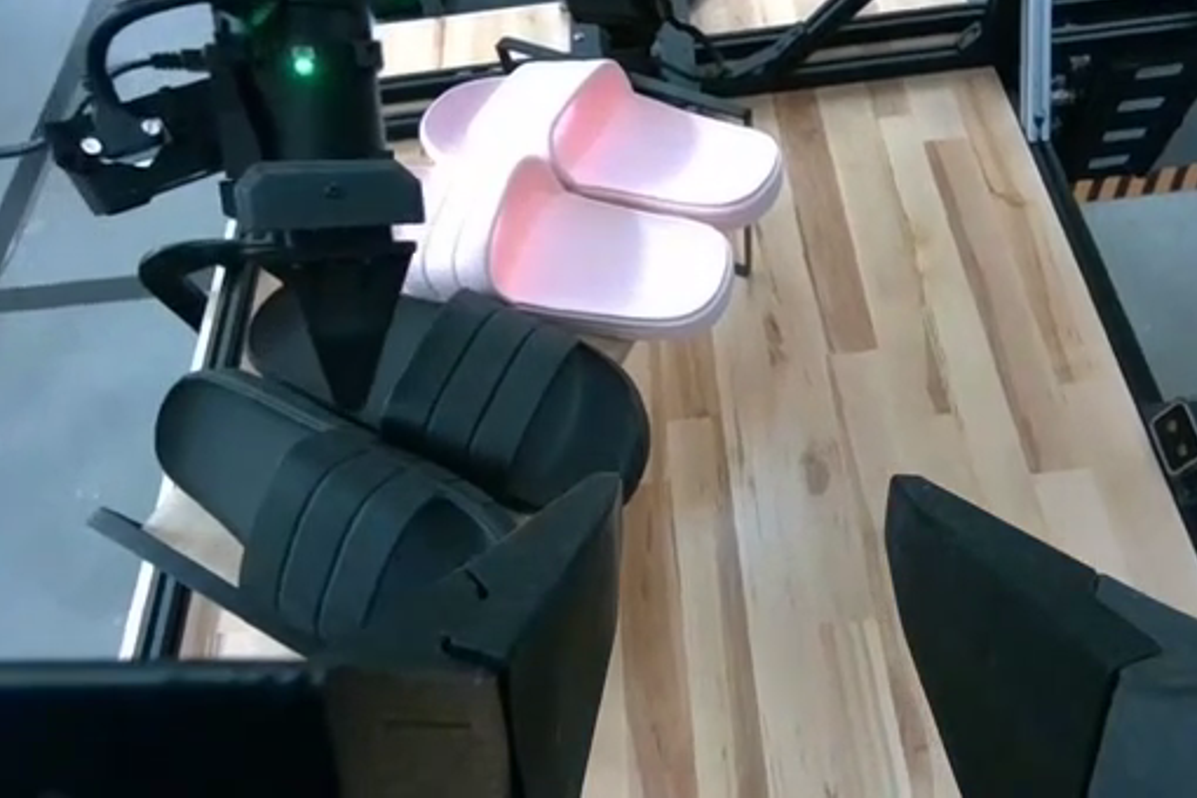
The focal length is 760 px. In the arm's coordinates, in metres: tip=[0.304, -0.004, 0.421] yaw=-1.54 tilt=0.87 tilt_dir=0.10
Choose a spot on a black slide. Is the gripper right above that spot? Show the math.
Black slide: at (498, 400)
Spot straight below the gripper: (773, 752)
Error right in the picture ≈ -0.137 m
Error up in the picture ≈ 0.155 m
Picture right, in the arm's axes = (cos(yaw), sin(yaw)) = (cos(-1.54), sin(-1.54)) = (0.031, -1.000)
Picture up, in the arm's axes = (-sin(yaw), cos(yaw)) = (1.000, 0.031)
Move = error right × picture right + error up × picture up = -0.137 × (0.031, -1.000) + 0.155 × (1.000, 0.031) = (0.151, 0.142) m
Goal = tip + move = (0.304, -0.004) + (0.151, 0.142) = (0.455, 0.138) m
Length of the move = √(0.151² + 0.142²) = 0.207 m
Lined up (within 0.02 m)? 0.207 ≥ 0.02, so no
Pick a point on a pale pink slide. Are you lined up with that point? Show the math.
Pale pink slide: at (660, 160)
Spot straight below the gripper: (773, 752)
Error right in the picture ≈ -0.057 m
Error up in the picture ≈ 0.339 m
Picture right, in the arm's axes = (cos(yaw), sin(yaw)) = (cos(-1.54), sin(-1.54)) = (0.031, -1.000)
Picture up, in the arm's axes = (-sin(yaw), cos(yaw)) = (1.000, 0.031)
Move = error right × picture right + error up × picture up = -0.057 × (0.031, -1.000) + 0.339 × (1.000, 0.031) = (0.337, 0.068) m
Goal = tip + move = (0.304, -0.004) + (0.337, 0.068) = (0.641, 0.064) m
Length of the move = √(0.337² + 0.068²) = 0.344 m
Lined up (within 0.02 m)? 0.344 ≥ 0.02, so no
